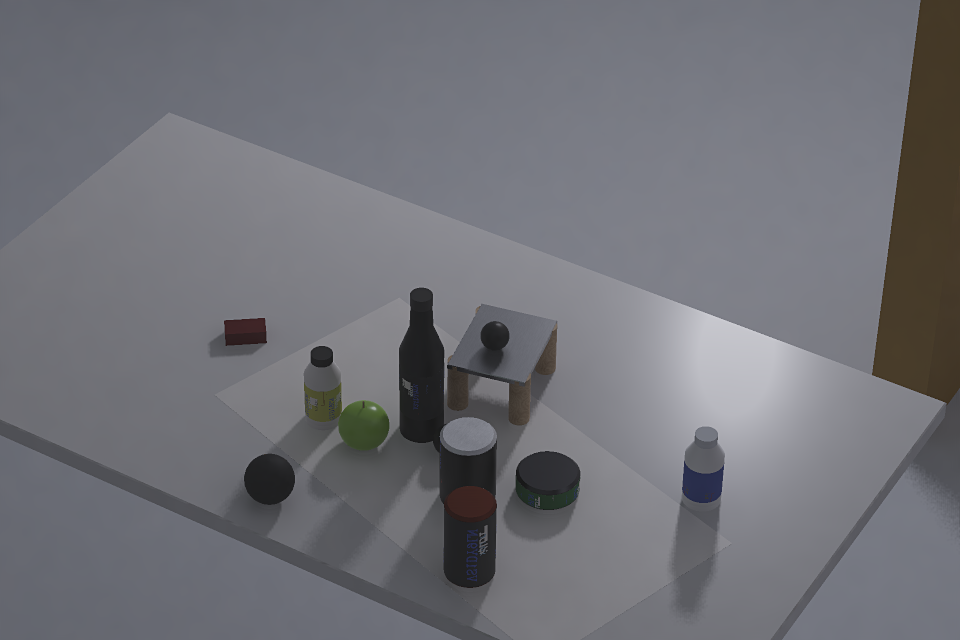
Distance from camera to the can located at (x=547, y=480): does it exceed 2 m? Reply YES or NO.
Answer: YES
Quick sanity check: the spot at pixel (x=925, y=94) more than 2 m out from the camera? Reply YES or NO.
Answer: YES
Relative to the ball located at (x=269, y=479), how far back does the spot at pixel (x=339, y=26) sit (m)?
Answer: 2.33 m
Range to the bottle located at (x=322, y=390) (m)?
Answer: 3.73 m
